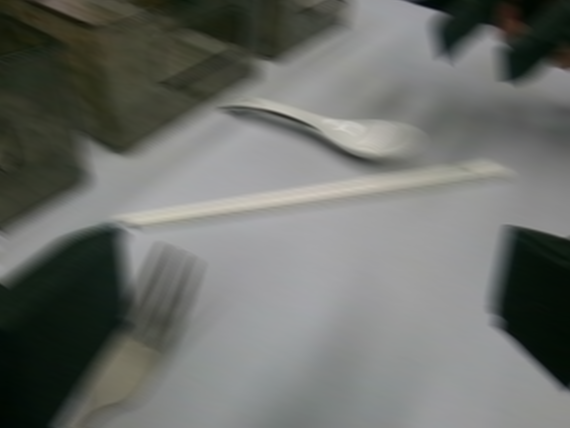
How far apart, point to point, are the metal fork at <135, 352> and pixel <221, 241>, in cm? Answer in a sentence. distance from the metal fork at <135, 352> to pixel <221, 241> is roughly 6.8 centimetres
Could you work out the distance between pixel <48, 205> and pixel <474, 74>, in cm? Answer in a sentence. The Euclidean distance from pixel <48, 205> to pixel <474, 74> measures 38.4 centimetres.
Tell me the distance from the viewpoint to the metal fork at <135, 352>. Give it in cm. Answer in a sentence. The depth of the metal fork at <135, 352> is 15.2 centimetres.
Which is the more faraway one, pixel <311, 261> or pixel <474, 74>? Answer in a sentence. Of pixel <311, 261> and pixel <474, 74>, the one farther from the camera is pixel <474, 74>.
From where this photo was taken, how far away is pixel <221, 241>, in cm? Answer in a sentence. Pixel <221, 241> sits 19.9 centimetres from the camera.
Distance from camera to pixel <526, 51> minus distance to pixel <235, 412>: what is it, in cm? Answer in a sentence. Behind pixel <235, 412>, at a greater camera distance, sits pixel <526, 51>, by 5.3 centimetres.
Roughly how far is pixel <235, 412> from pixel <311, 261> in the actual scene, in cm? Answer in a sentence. The segment joining pixel <235, 412> and pixel <311, 261> has a length of 8.0 centimetres.
